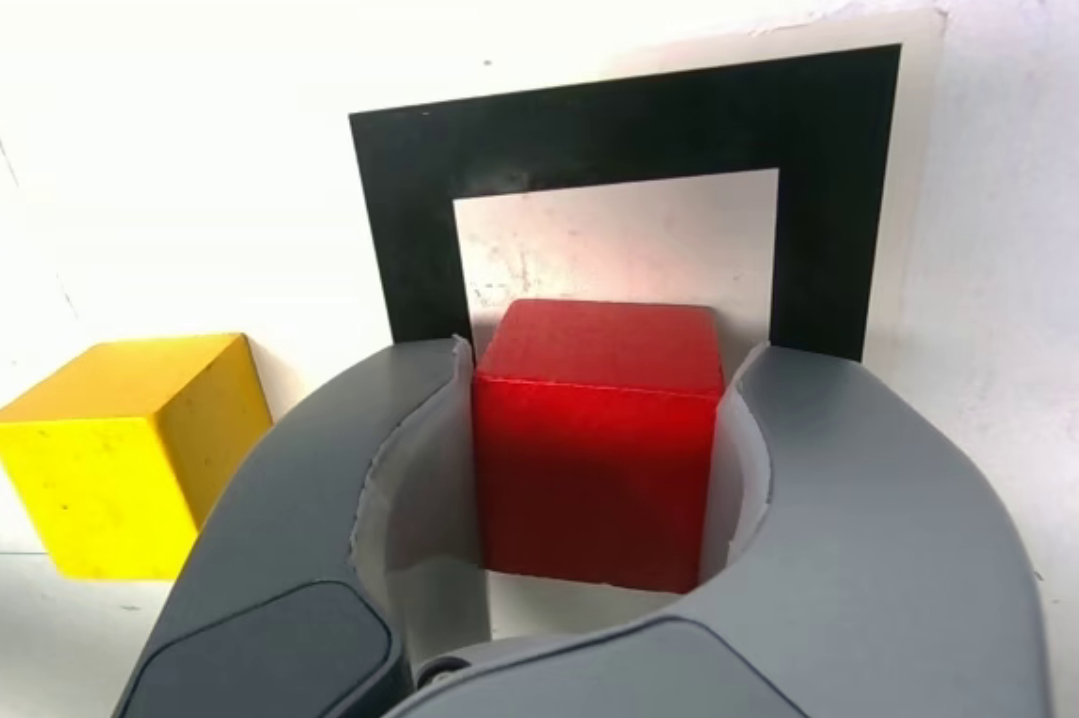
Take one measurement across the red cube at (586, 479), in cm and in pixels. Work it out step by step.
Real size ≈ 5.3 cm
Opposite edges: (574, 580), (607, 304)
Size in pixels = √((607 − 574)² + (580 − 304)²) = 278 px
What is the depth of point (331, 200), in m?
0.15
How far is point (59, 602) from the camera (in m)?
0.23
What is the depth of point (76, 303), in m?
0.17
